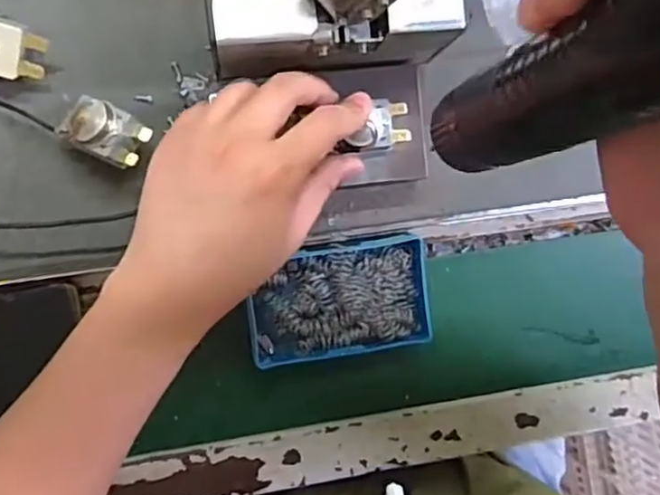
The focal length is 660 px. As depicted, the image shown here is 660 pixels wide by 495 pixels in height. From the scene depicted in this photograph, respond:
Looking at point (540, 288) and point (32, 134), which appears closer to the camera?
point (32, 134)

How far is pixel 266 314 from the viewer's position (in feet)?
1.351

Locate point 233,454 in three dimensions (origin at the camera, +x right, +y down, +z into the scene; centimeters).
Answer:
(-6.4, 13.7, 43.0)

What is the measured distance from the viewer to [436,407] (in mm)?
444

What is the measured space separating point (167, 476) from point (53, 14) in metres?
0.290

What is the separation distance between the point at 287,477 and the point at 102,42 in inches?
11.68

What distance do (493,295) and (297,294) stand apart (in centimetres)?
14.2

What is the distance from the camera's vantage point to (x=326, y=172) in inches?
13.96

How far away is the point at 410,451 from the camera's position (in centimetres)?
44.6

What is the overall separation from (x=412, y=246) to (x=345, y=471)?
159mm

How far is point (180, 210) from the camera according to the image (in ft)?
1.028

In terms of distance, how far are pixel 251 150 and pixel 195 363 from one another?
17.8 cm

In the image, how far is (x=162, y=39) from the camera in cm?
38.4

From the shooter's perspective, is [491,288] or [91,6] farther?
[491,288]

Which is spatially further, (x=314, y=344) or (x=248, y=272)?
(x=314, y=344)

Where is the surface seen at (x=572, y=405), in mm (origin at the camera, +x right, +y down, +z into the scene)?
(172, 112, 464)

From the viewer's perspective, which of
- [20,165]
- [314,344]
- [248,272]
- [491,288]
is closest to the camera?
[248,272]

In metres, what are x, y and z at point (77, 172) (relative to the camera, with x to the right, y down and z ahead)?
(-0.146, -0.043, 0.378)

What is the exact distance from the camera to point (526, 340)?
46.5cm

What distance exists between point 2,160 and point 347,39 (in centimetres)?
20.8

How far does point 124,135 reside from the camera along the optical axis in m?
0.354

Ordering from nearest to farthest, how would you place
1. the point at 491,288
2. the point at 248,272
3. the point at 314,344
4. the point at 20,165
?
1. the point at 248,272
2. the point at 20,165
3. the point at 314,344
4. the point at 491,288

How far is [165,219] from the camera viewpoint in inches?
12.41
